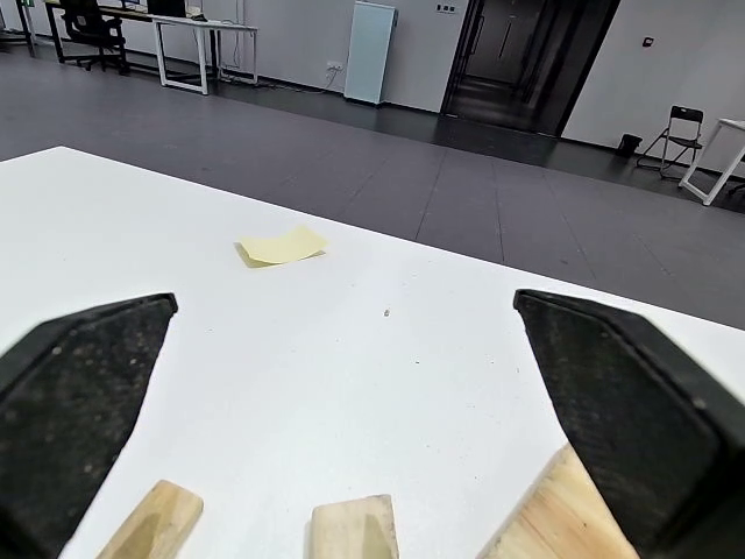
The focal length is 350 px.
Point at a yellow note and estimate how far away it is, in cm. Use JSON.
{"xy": [300, 243], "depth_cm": 36.6}
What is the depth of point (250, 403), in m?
0.210
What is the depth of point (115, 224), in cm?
34.9
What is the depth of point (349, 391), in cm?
22.7
